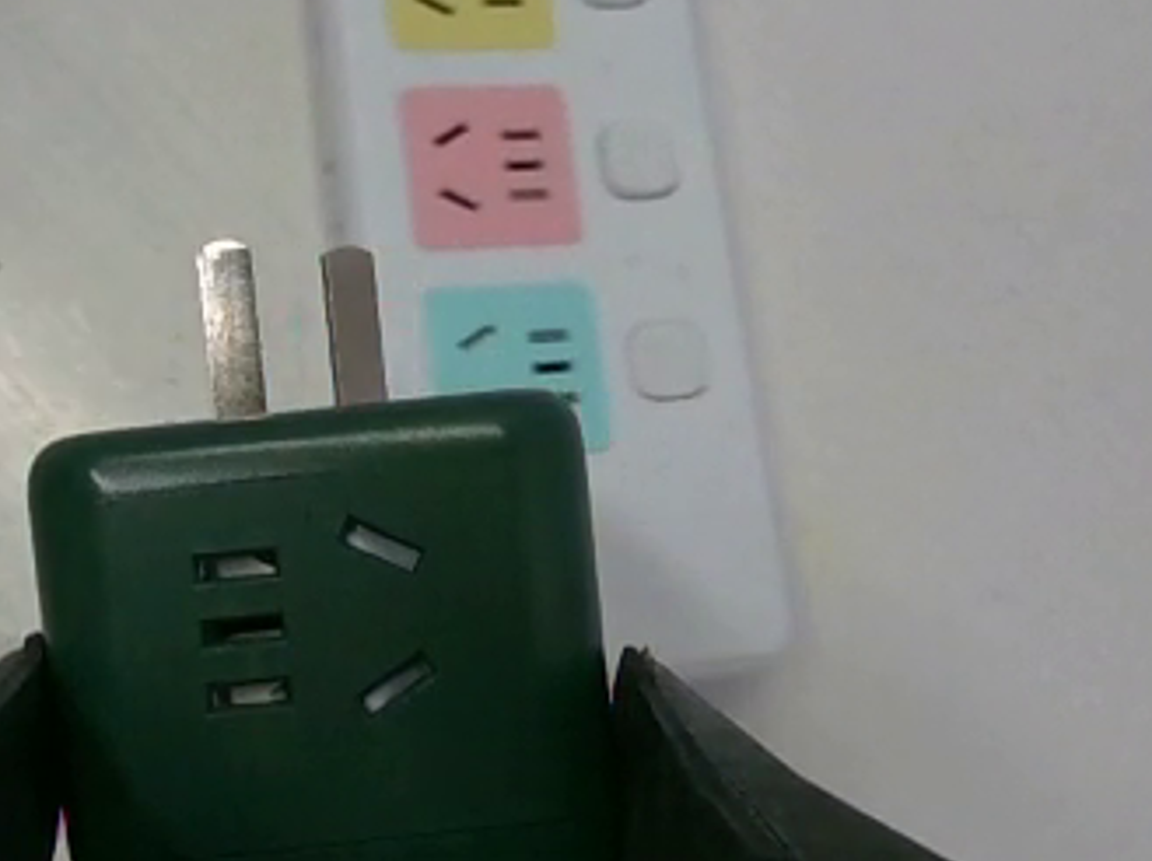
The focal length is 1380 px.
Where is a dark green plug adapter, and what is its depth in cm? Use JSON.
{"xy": [323, 621], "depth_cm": 13.4}
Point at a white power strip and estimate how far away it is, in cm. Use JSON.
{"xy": [523, 176], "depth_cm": 27.2}
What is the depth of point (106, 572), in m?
0.134
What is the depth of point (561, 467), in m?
0.136
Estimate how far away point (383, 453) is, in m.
0.134
